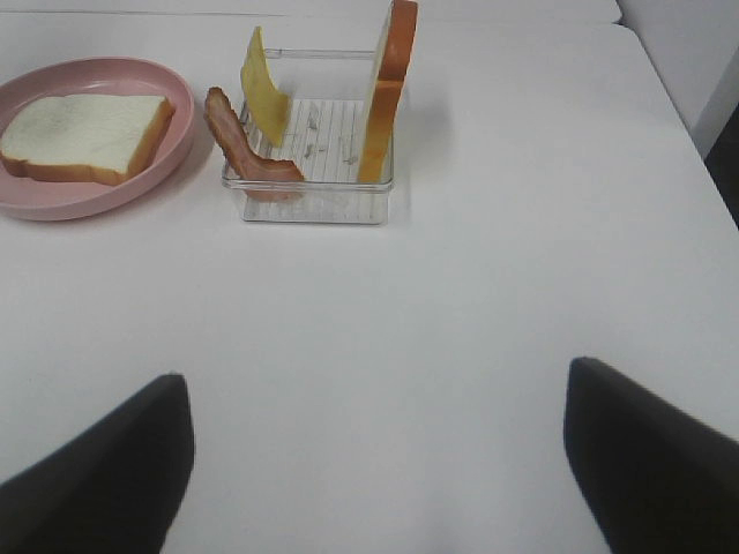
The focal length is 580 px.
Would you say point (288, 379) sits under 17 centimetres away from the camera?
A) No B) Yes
A

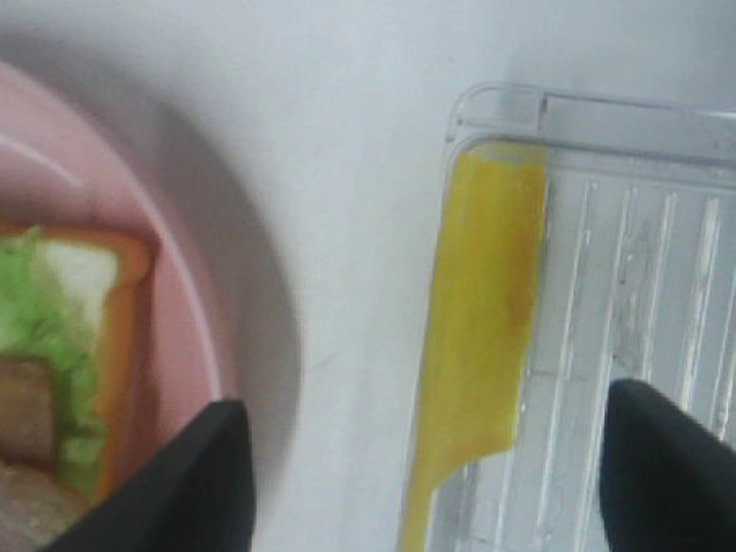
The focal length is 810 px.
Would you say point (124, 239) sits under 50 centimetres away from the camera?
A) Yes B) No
A

